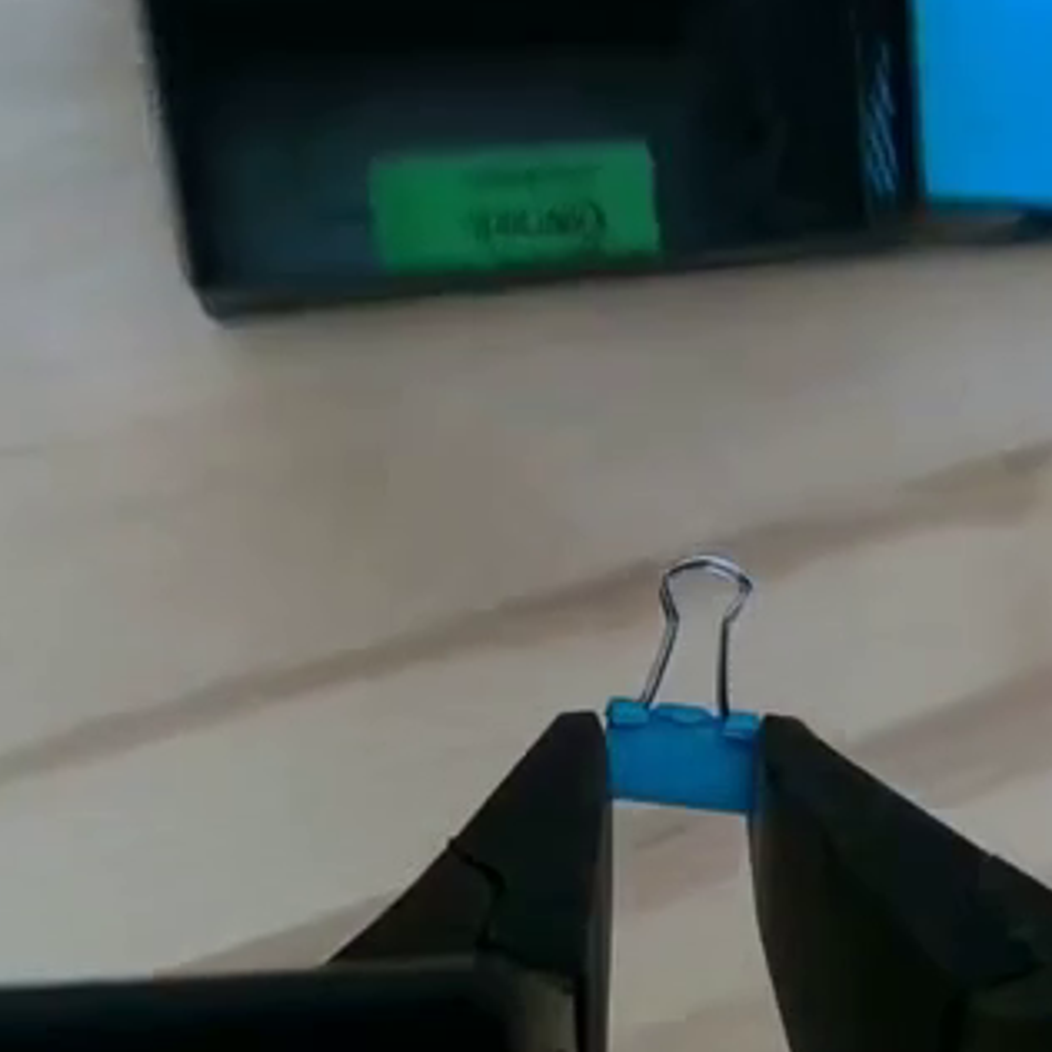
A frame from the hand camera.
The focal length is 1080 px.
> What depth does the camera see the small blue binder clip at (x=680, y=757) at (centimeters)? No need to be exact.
approximately 10cm
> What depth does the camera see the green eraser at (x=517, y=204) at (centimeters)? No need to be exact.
approximately 18cm
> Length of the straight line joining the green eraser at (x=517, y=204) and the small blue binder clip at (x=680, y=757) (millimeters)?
approximately 112mm
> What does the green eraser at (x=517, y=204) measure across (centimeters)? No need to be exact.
approximately 2cm
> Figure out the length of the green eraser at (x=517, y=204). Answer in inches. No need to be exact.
approximately 2in
